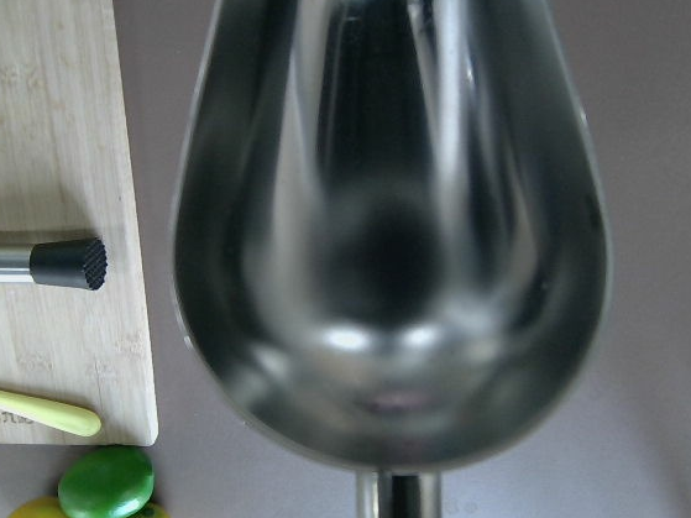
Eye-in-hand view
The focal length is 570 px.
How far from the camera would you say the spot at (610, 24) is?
roughly 33.4 cm
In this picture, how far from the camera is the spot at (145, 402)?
roughly 40.2 cm
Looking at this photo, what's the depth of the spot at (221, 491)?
roughly 45.3 cm
